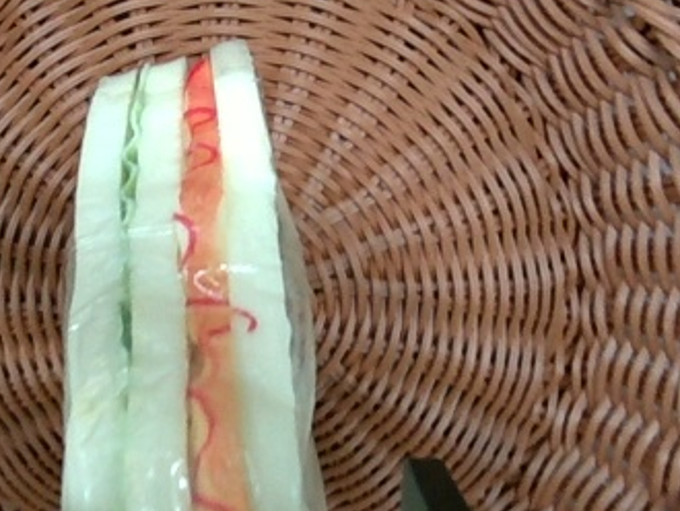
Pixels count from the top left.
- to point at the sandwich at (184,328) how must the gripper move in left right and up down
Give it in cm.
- 0.2 centimeters to the right / 2.7 centimeters up.
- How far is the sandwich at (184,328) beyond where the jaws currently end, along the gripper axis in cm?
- 1.0 centimeters.
